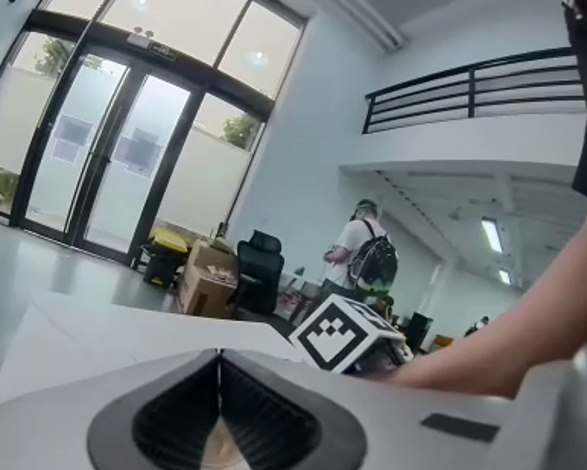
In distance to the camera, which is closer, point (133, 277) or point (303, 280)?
point (133, 277)

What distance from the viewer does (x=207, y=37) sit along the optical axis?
7.590 ft

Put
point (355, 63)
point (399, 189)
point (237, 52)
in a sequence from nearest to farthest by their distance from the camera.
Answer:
point (237, 52), point (355, 63), point (399, 189)

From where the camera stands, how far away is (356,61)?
3337 millimetres

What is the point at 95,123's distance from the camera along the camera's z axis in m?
1.792

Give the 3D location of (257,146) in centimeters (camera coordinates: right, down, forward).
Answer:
(-43.0, -117.3, 292.5)

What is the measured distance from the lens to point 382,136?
2983 mm

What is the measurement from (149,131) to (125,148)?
355 millimetres

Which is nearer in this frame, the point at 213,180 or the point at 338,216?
the point at 213,180

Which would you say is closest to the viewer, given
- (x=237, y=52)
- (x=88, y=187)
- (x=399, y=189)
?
(x=88, y=187)

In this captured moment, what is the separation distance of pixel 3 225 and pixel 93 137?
60.68 inches

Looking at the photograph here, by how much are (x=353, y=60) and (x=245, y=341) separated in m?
4.262

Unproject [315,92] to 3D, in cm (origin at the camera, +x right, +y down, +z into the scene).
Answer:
(40.0, -197.0, 300.8)

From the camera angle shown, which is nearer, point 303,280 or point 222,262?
point 222,262

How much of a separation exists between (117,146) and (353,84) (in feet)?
11.457

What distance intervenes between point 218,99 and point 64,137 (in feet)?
6.432

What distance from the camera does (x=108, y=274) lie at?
185.9cm

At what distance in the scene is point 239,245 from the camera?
6.577 ft

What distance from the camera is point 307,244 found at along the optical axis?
3.285m

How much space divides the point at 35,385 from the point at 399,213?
4.881m

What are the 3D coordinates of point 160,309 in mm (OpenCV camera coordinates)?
(-1213, 722, 1837)

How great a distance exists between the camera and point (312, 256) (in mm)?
3363

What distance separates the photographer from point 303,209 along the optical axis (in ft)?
10.377
